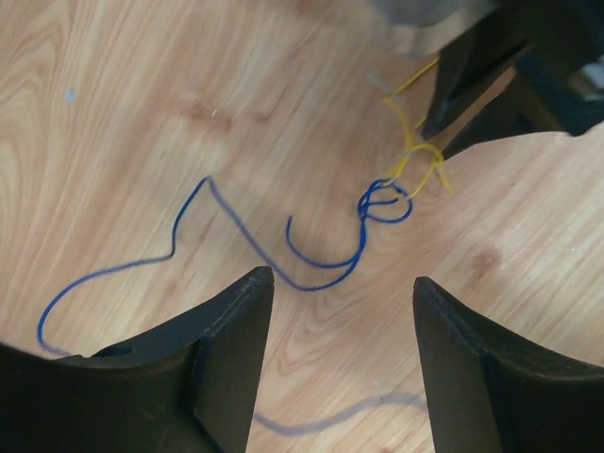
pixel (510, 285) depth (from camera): 0.21 m
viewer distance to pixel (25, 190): 0.26 m
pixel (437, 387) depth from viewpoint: 0.10 m
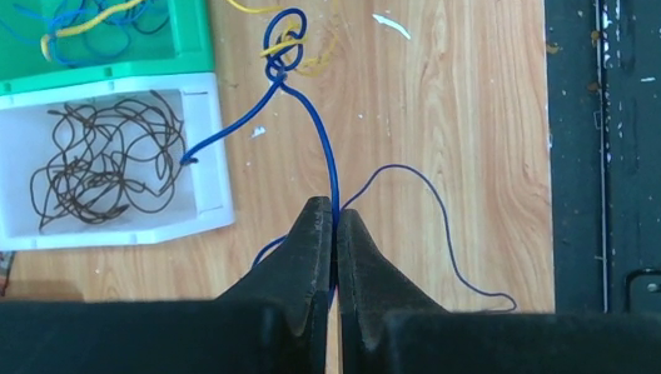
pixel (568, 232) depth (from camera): 0.40 m
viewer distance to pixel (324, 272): 0.10 m
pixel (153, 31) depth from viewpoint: 0.44 m
